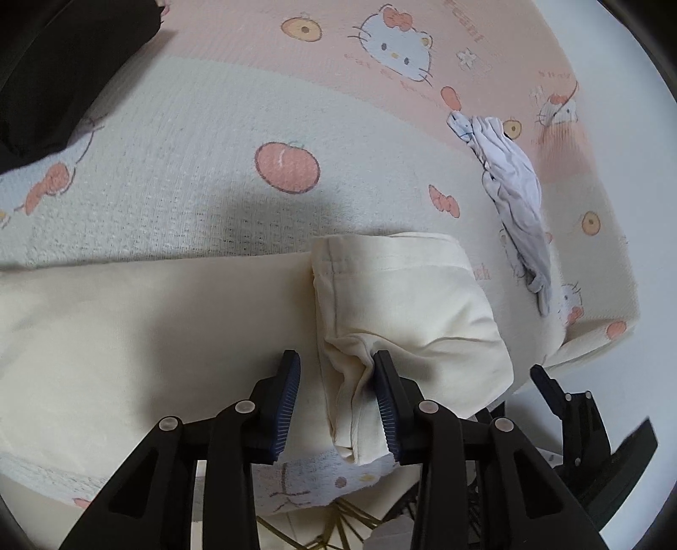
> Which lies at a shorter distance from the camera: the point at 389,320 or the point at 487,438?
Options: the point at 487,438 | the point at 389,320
the point at 487,438
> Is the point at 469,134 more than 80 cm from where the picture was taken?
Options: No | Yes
No
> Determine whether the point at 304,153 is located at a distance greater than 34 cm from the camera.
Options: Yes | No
No
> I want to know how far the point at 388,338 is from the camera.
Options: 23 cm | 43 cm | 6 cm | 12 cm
12 cm
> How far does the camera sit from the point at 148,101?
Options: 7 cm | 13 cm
13 cm
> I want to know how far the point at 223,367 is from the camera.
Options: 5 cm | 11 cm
11 cm
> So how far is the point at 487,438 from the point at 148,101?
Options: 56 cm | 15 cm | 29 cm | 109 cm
29 cm
